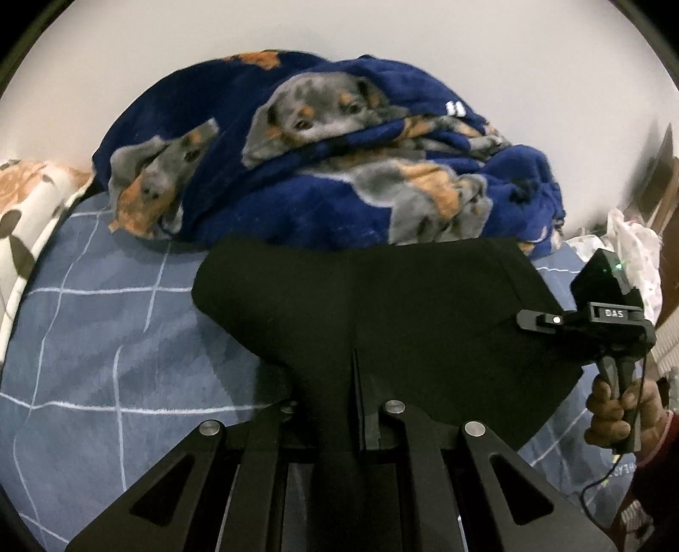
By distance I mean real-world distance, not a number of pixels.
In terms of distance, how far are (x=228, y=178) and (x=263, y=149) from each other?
0.116 ft

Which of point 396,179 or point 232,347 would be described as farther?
point 396,179

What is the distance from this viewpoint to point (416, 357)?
0.17 metres

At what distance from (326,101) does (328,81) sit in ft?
0.07

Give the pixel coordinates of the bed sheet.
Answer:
(106, 339)

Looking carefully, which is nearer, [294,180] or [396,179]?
[294,180]

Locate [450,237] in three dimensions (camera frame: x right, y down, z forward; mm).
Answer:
(128, -57, 278)

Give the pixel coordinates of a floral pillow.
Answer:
(25, 220)

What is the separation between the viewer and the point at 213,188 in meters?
0.18

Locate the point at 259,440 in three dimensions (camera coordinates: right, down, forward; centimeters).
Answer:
(-2.4, 4.6, 6.6)

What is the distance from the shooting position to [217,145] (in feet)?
0.54

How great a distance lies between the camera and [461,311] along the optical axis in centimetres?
19.5

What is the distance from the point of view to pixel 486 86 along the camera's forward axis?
0.31 m

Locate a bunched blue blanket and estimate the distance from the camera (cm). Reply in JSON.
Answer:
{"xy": [331, 170], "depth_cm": 20.7}

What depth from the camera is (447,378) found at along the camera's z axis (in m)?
0.16

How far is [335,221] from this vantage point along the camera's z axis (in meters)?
0.22

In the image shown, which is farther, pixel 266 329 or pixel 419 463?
pixel 266 329

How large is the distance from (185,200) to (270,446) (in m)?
0.20

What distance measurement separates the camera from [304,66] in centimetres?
18.1

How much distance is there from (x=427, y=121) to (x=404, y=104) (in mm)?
40
